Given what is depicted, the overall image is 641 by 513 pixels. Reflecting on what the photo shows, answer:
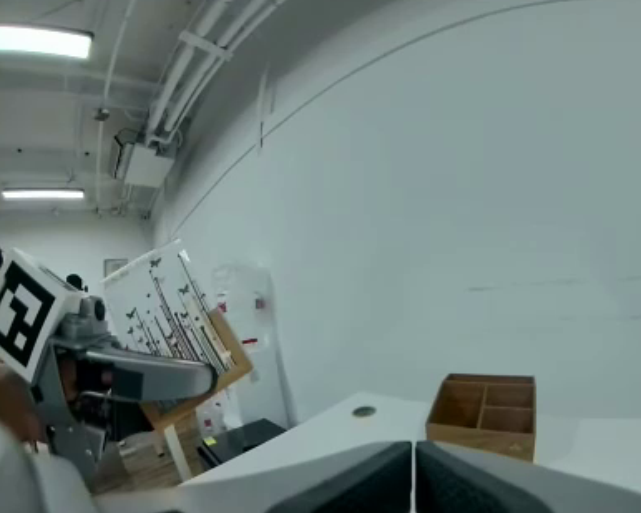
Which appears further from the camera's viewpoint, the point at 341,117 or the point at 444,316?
the point at 341,117

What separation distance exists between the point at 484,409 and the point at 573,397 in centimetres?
41.5

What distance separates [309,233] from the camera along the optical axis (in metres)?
1.240

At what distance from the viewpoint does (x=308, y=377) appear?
1.198 m

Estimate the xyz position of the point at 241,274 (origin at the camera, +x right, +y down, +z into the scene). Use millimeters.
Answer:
(-433, 90, 1439)

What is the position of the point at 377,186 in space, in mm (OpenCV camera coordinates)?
(207, -273, 964)

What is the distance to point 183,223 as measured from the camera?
3051 mm

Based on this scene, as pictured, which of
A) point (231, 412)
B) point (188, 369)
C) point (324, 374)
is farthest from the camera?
point (231, 412)

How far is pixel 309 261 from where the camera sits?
1222mm

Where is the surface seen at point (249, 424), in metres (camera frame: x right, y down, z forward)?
(-0.413, 0.815, 1.142)

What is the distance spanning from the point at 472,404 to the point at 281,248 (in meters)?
1.198

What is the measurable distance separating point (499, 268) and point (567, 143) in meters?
0.430

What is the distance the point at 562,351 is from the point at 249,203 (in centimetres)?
179.9

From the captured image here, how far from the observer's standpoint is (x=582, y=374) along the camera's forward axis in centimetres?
36.9

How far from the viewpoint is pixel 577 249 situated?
1.445 ft

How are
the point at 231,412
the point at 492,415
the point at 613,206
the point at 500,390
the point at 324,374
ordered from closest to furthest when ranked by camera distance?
the point at 492,415 → the point at 500,390 → the point at 613,206 → the point at 324,374 → the point at 231,412

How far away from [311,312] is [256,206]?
816mm

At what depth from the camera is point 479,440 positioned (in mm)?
267

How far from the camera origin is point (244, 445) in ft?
2.999

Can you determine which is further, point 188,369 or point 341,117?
point 341,117

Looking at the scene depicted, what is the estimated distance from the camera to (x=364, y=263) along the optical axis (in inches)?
38.37

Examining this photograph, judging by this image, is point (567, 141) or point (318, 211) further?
point (318, 211)

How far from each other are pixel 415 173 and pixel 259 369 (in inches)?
47.78
